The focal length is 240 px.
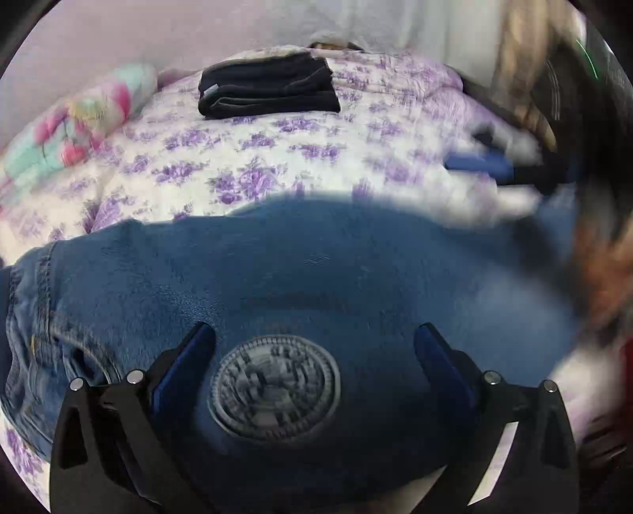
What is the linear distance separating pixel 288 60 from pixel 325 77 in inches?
3.81

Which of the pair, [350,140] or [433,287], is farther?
[350,140]

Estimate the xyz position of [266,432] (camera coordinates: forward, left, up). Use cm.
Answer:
(6.7, 1.6, -5.9)

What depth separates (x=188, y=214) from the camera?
175 mm

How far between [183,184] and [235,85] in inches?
8.97

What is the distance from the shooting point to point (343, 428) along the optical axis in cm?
7.0

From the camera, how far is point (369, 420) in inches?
2.85

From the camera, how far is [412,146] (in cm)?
29.6

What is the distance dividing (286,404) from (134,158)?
342mm

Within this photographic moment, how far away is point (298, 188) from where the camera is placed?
7.81 inches

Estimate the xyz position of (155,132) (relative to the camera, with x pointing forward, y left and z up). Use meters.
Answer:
(0.302, 0.266, 0.214)

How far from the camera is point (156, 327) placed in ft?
0.287

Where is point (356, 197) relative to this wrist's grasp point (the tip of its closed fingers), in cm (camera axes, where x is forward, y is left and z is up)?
(6.2, -3.5, 8.6)

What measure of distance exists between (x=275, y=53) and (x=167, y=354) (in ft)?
2.335

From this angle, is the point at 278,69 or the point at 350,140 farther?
the point at 278,69

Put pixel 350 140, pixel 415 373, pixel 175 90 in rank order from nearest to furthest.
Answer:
pixel 415 373, pixel 350 140, pixel 175 90

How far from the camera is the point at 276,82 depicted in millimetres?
342

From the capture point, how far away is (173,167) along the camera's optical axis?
22.4cm

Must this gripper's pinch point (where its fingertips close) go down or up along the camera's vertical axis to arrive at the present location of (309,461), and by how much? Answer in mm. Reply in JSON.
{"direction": "down", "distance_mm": 33}

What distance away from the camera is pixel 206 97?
0.292 m

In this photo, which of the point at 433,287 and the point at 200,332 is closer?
the point at 200,332

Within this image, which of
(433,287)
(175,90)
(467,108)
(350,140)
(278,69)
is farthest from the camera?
(467,108)

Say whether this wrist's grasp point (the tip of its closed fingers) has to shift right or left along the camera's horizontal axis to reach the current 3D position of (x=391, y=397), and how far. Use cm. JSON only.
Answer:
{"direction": "right", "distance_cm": 2.9}

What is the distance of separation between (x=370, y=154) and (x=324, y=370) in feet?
0.778

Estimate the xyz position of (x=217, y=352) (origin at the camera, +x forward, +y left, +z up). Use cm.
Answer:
(8.9, 3.9, -3.8)

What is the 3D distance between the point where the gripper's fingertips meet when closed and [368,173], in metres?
0.156

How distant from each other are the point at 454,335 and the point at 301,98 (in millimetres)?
411
